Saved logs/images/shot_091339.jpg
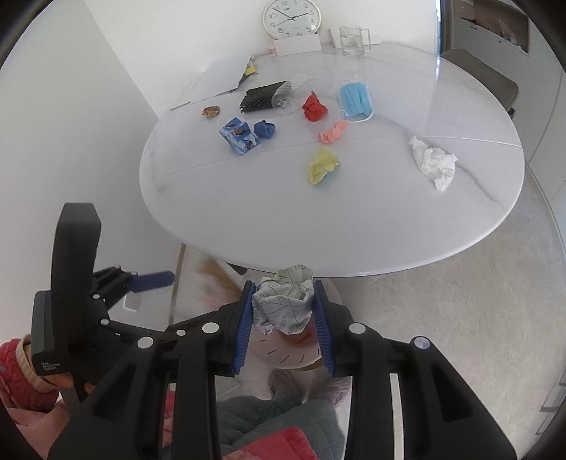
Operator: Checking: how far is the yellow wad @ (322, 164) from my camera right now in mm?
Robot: Approximately 318 millimeters.
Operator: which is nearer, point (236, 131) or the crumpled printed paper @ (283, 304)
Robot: The crumpled printed paper @ (283, 304) sits closer.
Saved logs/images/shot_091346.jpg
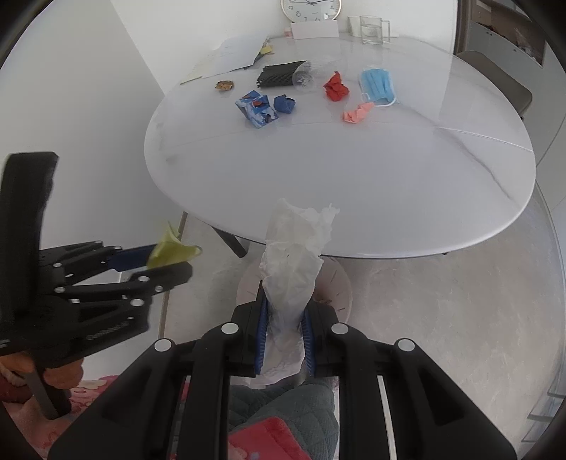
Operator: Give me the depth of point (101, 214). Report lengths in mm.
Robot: 699 millimeters from the camera.
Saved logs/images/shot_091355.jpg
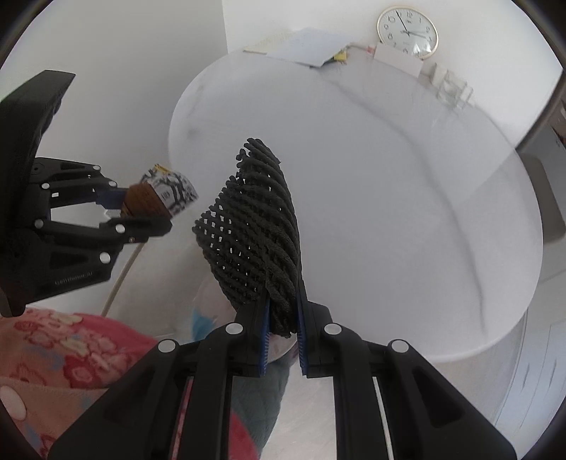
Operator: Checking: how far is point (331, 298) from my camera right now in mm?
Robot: Close to 259 millimeters.
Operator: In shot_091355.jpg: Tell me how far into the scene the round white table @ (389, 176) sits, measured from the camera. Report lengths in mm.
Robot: The camera is 339 millimeters from the round white table @ (389, 176).
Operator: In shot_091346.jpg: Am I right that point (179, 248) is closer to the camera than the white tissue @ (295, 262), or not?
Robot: No.
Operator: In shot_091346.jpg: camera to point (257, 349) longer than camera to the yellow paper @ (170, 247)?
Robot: No.
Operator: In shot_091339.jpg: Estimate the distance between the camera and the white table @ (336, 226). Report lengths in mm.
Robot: Looks like 286 millimeters.
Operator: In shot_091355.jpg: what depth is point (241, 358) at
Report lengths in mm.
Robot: 67 millimeters from the camera.
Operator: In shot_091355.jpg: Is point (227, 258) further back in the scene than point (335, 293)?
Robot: No.
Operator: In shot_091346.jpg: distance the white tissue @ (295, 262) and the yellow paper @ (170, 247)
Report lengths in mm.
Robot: It's about 115 millimeters.
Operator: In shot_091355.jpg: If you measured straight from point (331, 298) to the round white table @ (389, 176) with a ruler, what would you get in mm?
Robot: Around 233 millimeters, point to point.
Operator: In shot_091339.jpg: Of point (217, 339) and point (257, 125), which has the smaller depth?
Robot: That would be point (217, 339).
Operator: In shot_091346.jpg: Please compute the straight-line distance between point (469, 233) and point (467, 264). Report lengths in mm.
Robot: I'd say 958 millimeters.
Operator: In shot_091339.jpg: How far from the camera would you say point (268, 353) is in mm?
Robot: 493 millimeters or so.
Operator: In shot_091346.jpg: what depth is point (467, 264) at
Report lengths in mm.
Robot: It's roughly 825 millimeters from the lens.
